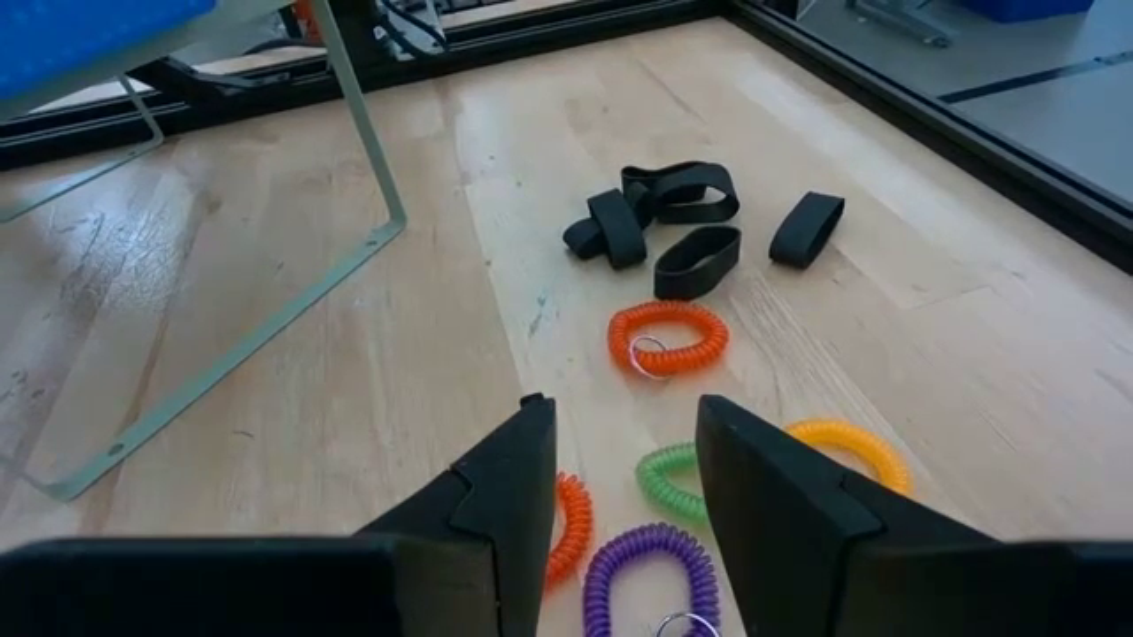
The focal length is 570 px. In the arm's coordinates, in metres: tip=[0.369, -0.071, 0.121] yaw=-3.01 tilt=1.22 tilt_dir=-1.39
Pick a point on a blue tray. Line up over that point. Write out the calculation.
Blue tray: at (61, 34)
Going straight down, the gripper lands: below the picture
Offset right in the picture ≈ -0.172 m
Offset up in the picture ≈ 0.132 m
Picture right, in the arm's axes = (cos(yaw), sin(yaw)) = (cos(-3.01), sin(-3.01)) = (-0.991, -0.131)
Picture up, in the arm's axes = (-sin(yaw), cos(yaw)) = (0.131, -0.991)
Move = offset right × picture right + offset up × picture up = -0.172 × (-0.991, -0.131) + 0.132 × (0.131, -0.991) = (0.188, -0.108) m
New position = tip + move = (0.369, -0.071) + (0.188, -0.108) = (0.557, -0.179) m
Distance to move = √(0.188² + (-0.108)²) = 0.217 m
Lined up before moving (within 0.02 m)? 0.217 ≥ 0.02, so no
